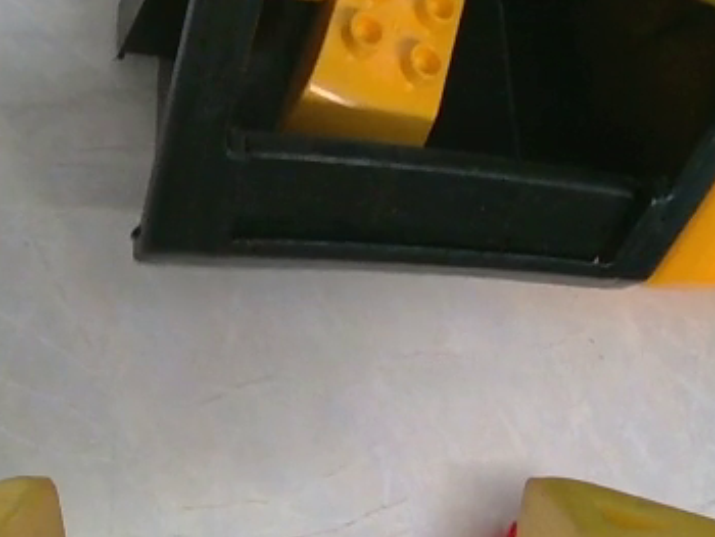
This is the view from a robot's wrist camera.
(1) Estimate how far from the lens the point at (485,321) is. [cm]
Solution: 21.0 cm.
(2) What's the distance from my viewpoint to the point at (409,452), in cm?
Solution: 19.3 cm.
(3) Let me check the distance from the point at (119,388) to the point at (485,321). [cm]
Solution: About 9.5 cm apart.
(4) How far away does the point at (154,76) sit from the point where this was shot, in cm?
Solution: It's roughly 18.0 cm from the lens.
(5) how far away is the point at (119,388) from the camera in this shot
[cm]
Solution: I'd say 16.3 cm.
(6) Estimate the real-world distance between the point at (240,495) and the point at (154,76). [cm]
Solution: It's about 9.5 cm.
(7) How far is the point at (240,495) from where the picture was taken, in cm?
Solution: Its depth is about 17.1 cm.
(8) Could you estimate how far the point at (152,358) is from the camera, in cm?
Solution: 16.8 cm from the camera.
